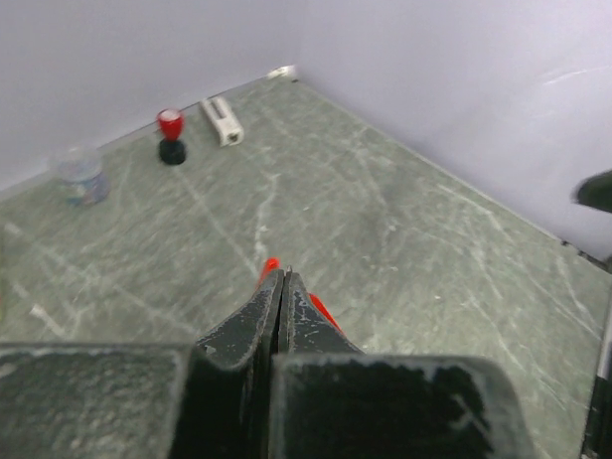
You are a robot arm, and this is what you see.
true distance pixel (37, 200) to pixel (44, 368) (centimeters): 56
pixel (251, 93) depth estimate (centimeters): 74
est. distance pixel (251, 93) to pixel (355, 269) (centimeters): 42
pixel (173, 108) distance to camera (centimeters): 66
pixel (1, 240) range from camera (centimeters): 44
pixel (419, 37) camera distance (centimeters): 67
true distance pixel (1, 240) to pixel (173, 108) (centimeters): 33
